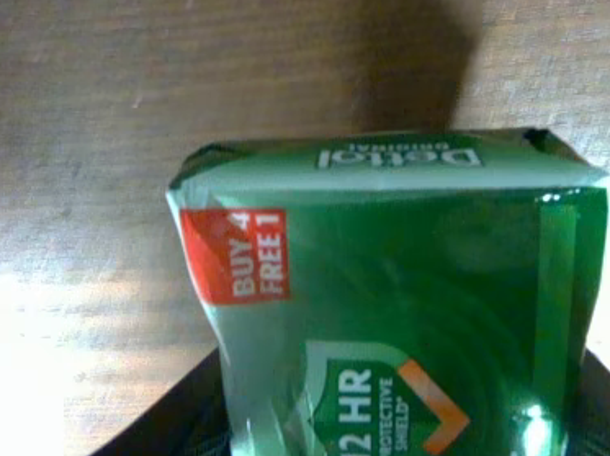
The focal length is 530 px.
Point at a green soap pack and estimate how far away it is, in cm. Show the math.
Location: (394, 250)
Endpoints: (198, 295), (596, 295)
Apparent span = 596 - 198 = 398 px
Real span: about 4.7 cm
Depth = focal length * real span / apparent span = 530 * 4.7 / 398 = 6.3 cm
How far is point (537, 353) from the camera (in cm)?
6.4
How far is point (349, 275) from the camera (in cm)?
6.1
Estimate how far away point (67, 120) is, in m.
0.10
